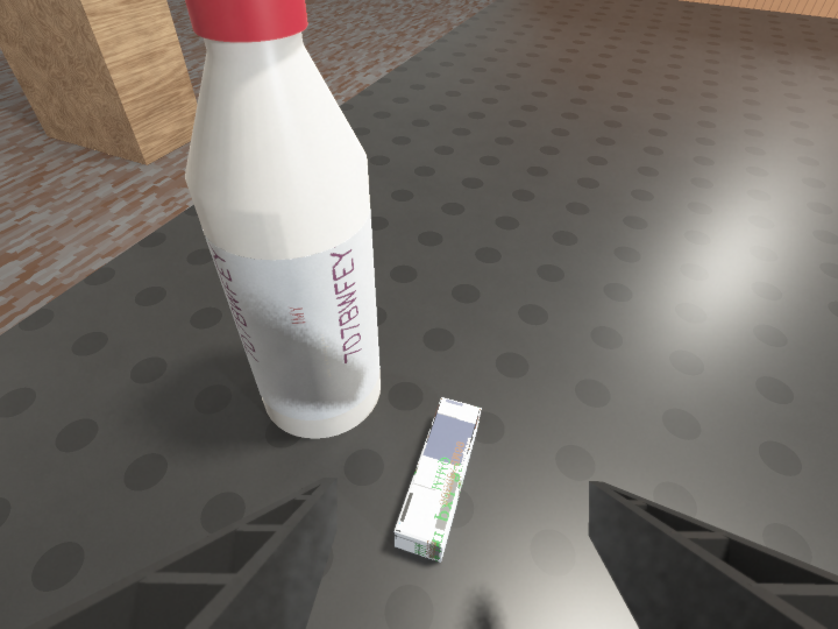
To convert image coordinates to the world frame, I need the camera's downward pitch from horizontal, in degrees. 45 deg
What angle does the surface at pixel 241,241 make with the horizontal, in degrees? 90 deg
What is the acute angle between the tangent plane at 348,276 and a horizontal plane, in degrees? 90 deg
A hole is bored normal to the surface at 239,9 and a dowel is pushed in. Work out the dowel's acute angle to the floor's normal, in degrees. 90 deg
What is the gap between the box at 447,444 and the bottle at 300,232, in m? 0.031 m
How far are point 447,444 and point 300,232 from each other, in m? 0.110 m
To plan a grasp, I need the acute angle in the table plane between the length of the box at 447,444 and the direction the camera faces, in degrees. 17 deg
